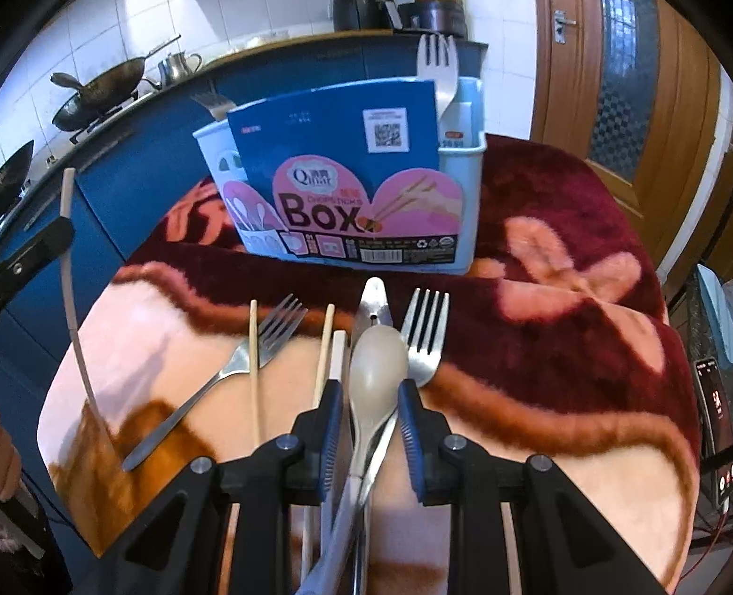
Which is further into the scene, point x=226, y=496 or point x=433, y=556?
point x=433, y=556
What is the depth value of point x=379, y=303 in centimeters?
16.9 centimetres
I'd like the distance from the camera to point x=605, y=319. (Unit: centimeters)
14.2 centimetres
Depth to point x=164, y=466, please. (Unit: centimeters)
11.8 centimetres
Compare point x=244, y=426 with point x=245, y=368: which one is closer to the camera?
point x=244, y=426
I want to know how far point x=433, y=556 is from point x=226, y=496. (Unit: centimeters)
9.1 centimetres
